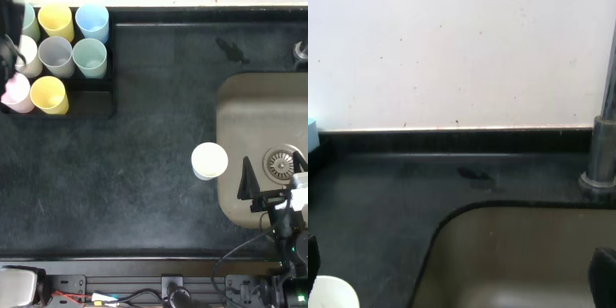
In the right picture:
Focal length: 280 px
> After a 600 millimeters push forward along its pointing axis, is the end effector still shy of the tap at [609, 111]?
no
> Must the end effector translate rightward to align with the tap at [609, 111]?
yes
